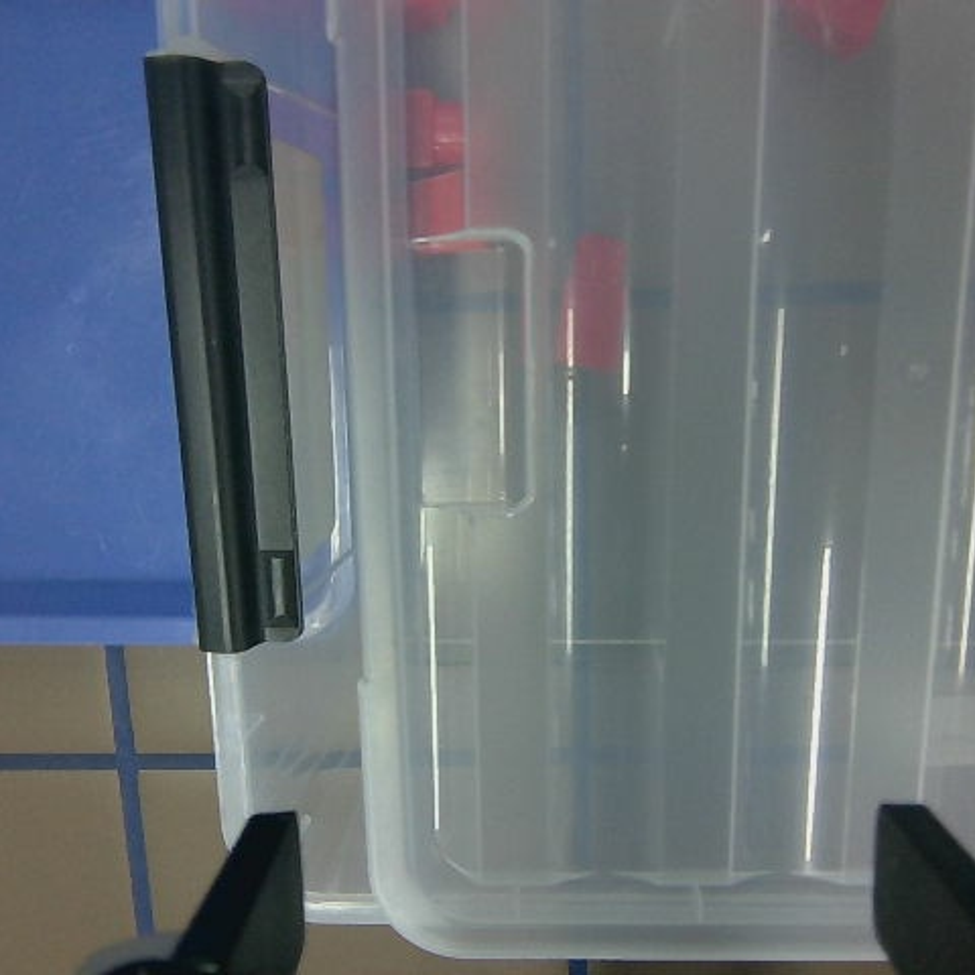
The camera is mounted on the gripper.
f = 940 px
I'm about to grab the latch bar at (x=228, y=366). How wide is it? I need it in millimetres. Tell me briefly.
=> To fit around the latch bar at (x=228, y=366), the fingers should spread 33 millimetres.
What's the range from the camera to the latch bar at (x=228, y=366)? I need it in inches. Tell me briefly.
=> Measured from the camera, the latch bar at (x=228, y=366) is 11.2 inches away.
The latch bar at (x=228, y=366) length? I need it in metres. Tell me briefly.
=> At full length, the latch bar at (x=228, y=366) measures close to 0.176 metres.
